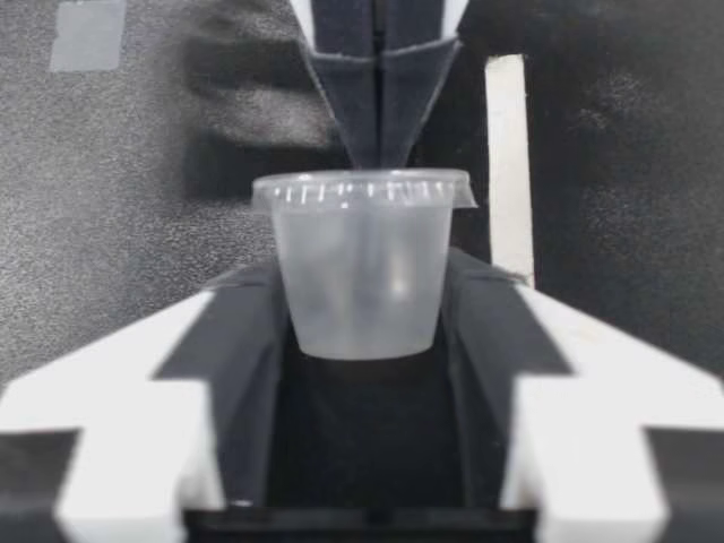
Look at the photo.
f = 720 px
**Find the distance between the spot at (241, 43) and the camera. Use inches.**
Approx. 7.0 in

**does the camera sit more than 10 in from the spot at (169, 105)**
No

**What is the direct line distance between the spot at (169, 105) and the spot at (240, 77), in inches?**
Approx. 0.7 in

**I'd like the distance from the camera to the spot at (240, 77). Use inches.**
Approx. 7.0 in

**Give the depth of the spot at (516, 227) relative to the camera. Use inches.**
Approx. 6.4 in

**Measure how far the spot at (516, 227) and the spot at (707, 94) are from each other. Use inches.**
Approx. 2.2 in

